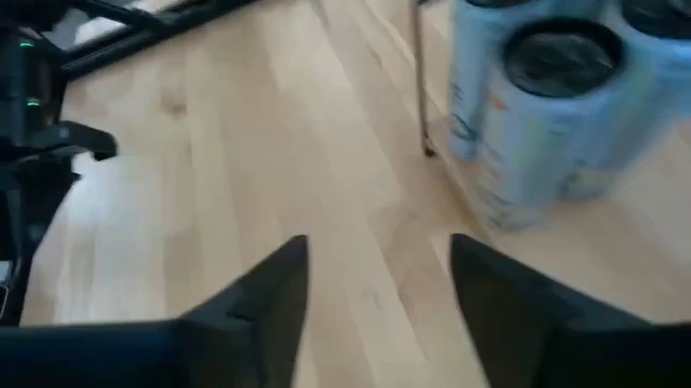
Is the camera closer to the point at (412, 260) than to the point at (212, 189)? Reply YES or NO.
=> YES
How far from the camera would you say the point at (288, 44) is?
=> Along the camera's viewing axis, the point at (288, 44) is 54.1 centimeters out.
distance from camera to the point at (190, 50)?
=> The point at (190, 50) lies at roughly 60.2 centimeters from the camera.
Can you tell how far the point at (239, 235) is from the camera?
=> The range from the camera to the point at (239, 235) is 39.8 centimeters.
